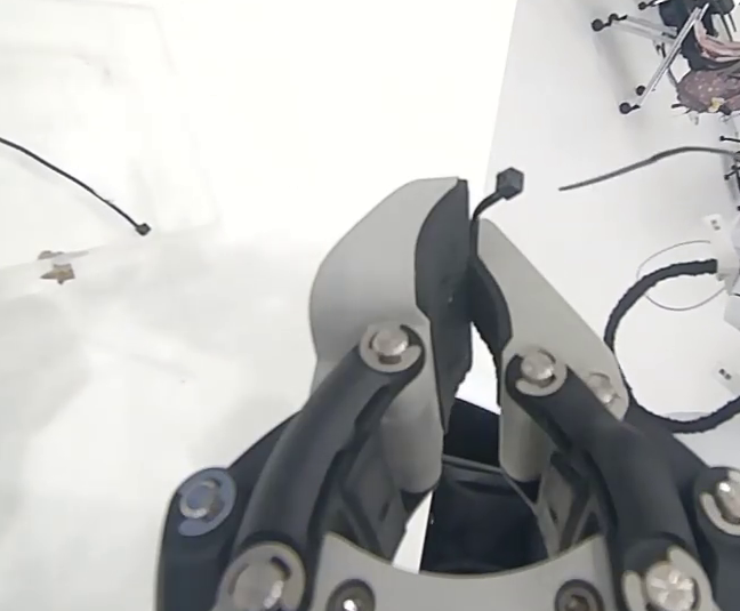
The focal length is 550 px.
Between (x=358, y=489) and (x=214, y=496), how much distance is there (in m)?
0.020

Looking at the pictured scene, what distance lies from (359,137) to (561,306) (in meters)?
0.281

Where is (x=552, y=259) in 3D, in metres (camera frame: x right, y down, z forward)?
(0.680, -0.165, 1.980)

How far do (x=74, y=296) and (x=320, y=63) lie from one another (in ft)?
0.655

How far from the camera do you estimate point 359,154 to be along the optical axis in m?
0.354

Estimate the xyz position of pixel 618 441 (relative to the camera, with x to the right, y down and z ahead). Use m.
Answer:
(0.034, 0.019, 0.074)

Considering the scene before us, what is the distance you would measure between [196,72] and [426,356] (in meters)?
0.246

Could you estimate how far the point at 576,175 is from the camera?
222.8 centimetres

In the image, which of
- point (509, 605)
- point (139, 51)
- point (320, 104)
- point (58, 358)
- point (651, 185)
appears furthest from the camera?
point (651, 185)

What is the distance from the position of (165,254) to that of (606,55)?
3.051m

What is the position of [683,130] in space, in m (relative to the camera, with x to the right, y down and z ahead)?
(2.150, -1.186, 3.362)

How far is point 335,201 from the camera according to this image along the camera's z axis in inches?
13.20

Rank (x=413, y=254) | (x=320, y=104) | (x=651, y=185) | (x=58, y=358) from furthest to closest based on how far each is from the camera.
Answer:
(x=651, y=185)
(x=320, y=104)
(x=58, y=358)
(x=413, y=254)

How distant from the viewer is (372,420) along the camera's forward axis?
8.6 centimetres

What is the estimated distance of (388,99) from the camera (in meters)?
0.382

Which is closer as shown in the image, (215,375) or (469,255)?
(469,255)

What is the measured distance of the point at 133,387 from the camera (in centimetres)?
24.5

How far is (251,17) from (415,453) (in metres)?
0.291

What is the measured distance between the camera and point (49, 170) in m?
0.229

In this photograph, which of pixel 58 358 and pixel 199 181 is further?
pixel 199 181

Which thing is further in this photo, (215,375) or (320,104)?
(320,104)

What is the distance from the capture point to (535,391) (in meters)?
0.084

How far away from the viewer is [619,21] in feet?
8.800
